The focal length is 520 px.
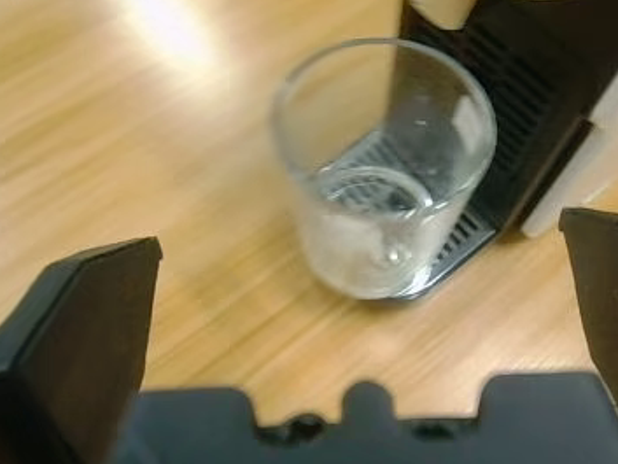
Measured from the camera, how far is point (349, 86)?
199 millimetres

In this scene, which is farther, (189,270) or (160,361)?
(189,270)

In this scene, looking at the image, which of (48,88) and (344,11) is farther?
(344,11)

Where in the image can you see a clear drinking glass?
(380, 165)

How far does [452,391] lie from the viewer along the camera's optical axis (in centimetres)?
23.3

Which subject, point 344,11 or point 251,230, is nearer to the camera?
point 251,230

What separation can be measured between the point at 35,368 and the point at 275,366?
170 mm

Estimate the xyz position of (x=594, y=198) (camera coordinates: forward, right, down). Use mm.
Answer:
(279, 158, -19)

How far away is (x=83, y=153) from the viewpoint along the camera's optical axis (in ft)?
0.980

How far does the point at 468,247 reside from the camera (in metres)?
0.241

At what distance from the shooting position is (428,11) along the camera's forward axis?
0.149 metres

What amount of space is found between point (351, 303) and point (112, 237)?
0.412ft

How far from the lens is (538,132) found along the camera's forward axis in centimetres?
18.7

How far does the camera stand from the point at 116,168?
29.4 cm

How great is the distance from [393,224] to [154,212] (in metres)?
0.154

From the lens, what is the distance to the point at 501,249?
10.50 inches

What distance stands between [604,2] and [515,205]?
0.102m

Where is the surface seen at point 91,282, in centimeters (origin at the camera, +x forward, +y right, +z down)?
(9.7, -3.9, 0.9)
